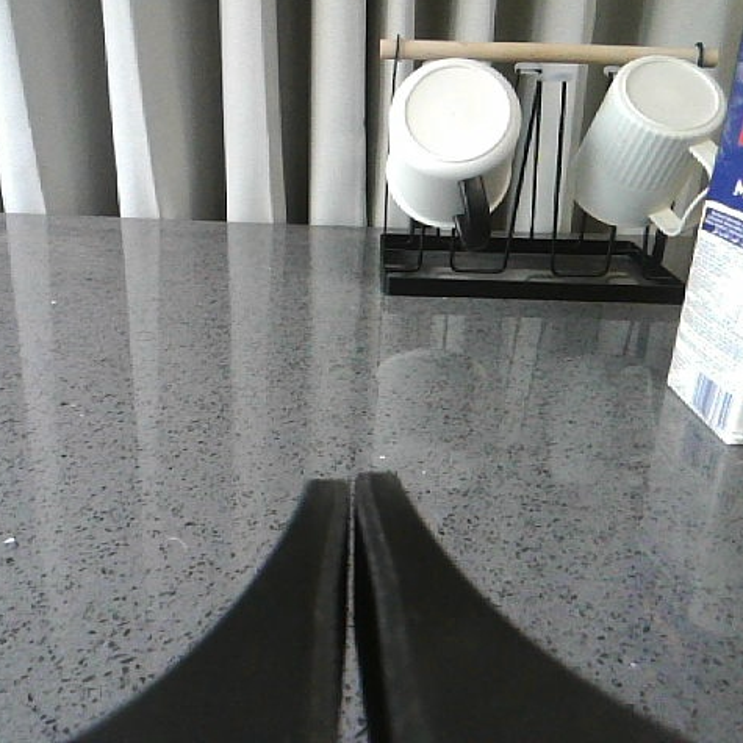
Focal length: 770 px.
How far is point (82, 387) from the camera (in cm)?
41.8
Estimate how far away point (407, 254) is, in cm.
65.0
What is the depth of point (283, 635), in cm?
7.2
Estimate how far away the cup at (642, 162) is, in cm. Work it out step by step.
Actual size ≈ 11.5 cm
Edge pixels: (627, 225), (669, 57)
Size in the image = √((669 − 627)² + (225 − 57)²) = 173 px
Distance from the camera = focal length × actual size ÷ size in the image = 770 × 11.5 ÷ 173 = 51.2 cm
